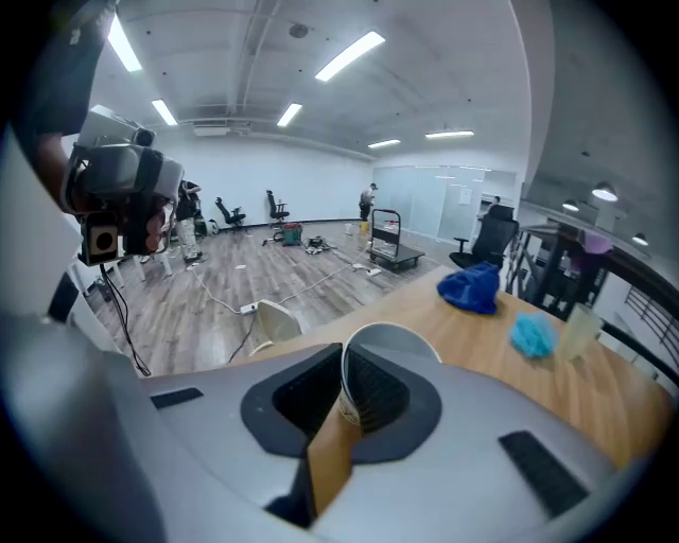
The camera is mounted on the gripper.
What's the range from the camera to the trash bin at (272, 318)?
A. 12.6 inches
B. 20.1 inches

B

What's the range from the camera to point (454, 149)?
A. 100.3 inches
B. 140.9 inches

B

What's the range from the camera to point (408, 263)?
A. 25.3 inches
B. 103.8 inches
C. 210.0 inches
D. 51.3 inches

B

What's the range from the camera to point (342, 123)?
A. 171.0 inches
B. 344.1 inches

A

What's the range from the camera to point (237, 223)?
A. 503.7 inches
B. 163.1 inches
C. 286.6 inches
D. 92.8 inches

B

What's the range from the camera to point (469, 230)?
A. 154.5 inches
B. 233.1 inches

A

